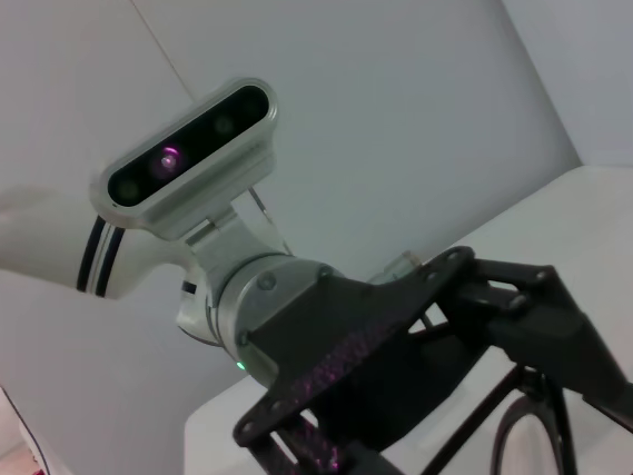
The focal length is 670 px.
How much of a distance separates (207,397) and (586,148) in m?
0.520

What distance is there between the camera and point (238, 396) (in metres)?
0.738

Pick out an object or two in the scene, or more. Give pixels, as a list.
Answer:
- lens (530, 454)

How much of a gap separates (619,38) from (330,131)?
292mm

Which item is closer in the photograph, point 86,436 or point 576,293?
point 576,293

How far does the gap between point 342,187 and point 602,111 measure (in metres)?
0.281

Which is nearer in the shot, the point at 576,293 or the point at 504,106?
the point at 576,293

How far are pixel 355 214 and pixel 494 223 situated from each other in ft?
0.511

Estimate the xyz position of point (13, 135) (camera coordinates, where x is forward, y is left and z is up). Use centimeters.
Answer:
(68.9, 30.6, 10.3)

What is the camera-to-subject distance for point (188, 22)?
68.1 cm

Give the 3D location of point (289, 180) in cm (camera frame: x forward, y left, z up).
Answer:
(74.2, 2.9, 6.3)

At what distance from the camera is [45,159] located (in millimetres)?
698

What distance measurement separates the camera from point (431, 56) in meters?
0.730

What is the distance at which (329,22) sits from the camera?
702 mm

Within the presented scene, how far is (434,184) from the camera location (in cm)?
77.2

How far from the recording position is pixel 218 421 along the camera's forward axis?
0.706 meters

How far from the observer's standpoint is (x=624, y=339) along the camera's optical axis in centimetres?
45.7

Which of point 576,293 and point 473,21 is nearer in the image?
point 576,293
